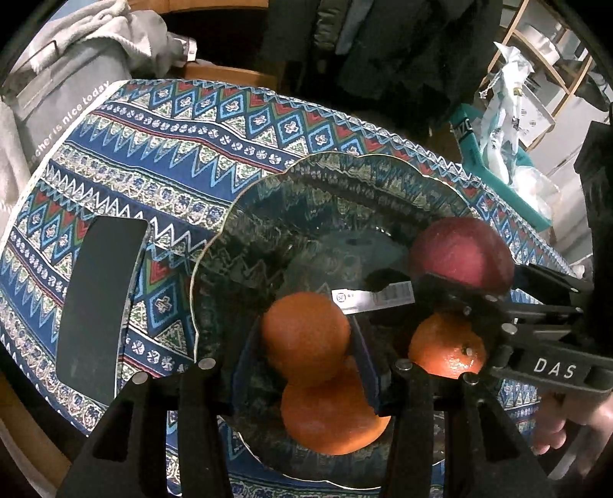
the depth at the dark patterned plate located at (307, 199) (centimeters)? 20.7cm
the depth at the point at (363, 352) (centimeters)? 8.7cm
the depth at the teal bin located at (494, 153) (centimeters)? 35.4cm
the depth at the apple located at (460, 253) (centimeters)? 11.2cm
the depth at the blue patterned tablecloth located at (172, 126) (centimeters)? 19.8cm
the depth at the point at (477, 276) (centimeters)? 10.5cm
